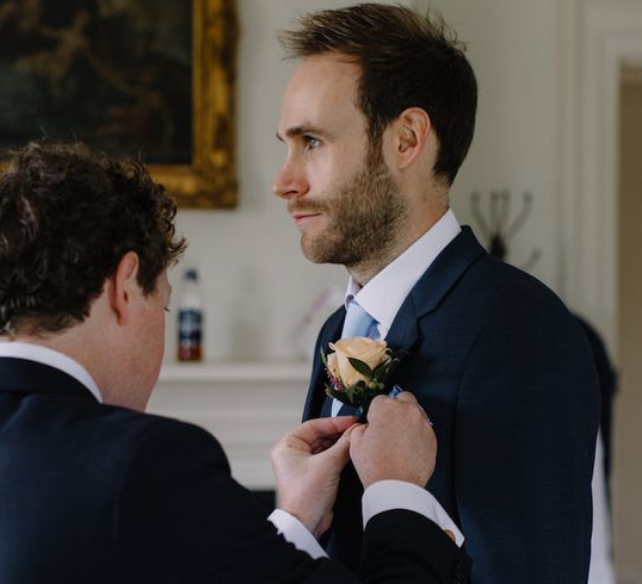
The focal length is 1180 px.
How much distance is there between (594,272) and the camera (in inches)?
164

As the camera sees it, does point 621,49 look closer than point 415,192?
No

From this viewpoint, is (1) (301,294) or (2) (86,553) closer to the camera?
(2) (86,553)

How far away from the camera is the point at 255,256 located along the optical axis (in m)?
3.73

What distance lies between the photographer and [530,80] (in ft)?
13.6

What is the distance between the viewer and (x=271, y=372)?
3561 mm

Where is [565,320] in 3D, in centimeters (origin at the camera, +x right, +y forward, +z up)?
(30, 147, -3)

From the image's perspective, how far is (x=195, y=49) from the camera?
3.67m

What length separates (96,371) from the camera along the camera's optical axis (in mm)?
1314

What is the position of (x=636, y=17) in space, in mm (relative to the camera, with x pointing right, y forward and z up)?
(1104, 4182, 963)

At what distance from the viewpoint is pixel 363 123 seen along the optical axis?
1593 mm

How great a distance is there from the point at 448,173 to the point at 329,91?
0.21 metres

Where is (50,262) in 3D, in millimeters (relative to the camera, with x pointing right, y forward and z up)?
(-290, 1258, 31)

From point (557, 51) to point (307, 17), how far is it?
2.69m

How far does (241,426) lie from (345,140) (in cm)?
214

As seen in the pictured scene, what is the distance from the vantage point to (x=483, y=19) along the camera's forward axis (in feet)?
13.5

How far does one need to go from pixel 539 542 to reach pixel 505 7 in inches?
120

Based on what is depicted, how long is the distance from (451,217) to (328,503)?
0.44 m

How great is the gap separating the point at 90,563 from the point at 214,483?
147 millimetres

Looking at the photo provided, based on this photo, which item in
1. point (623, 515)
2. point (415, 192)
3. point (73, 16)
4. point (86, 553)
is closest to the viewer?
point (86, 553)

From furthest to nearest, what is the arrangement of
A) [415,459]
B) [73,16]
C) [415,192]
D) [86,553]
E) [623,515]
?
[623,515] > [73,16] > [415,192] > [415,459] > [86,553]

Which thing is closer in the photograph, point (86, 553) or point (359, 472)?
point (86, 553)

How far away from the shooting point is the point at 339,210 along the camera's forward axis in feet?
5.28
